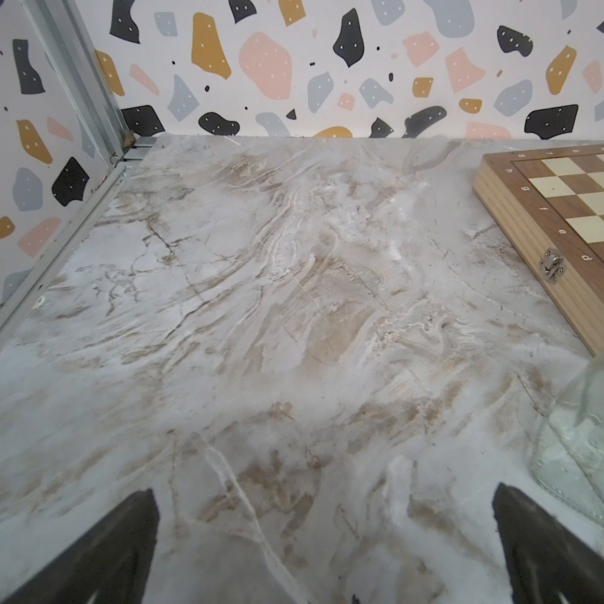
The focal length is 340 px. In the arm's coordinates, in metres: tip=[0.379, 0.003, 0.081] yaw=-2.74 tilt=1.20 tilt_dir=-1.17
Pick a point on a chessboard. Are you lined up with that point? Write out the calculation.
Chessboard: pixel (575, 202)
Where the gripper would land if lowered straight down: (328, 554)
Error right in the picture ≈ 0.186 m
Error up in the picture ≈ 0.199 m
Picture right, in the arm's axes = (cos(yaw), sin(yaw)) = (cos(-2.74), sin(-2.74)) = (-0.920, -0.391)
Picture up, in the arm's axes = (-sin(yaw), cos(yaw)) = (0.391, -0.920)
Move = error right × picture right + error up × picture up = 0.186 × (-0.920, -0.391) + 0.199 × (0.391, -0.920) = (-0.093, -0.256) m
Target = tip + move = (0.379, 0.003) + (-0.093, -0.256) = (0.286, -0.253) m
Length of the move = √((-0.093)² + (-0.256)²) = 0.272 m
Lined up (within 0.02 m)? 0.272 ≥ 0.02, so no
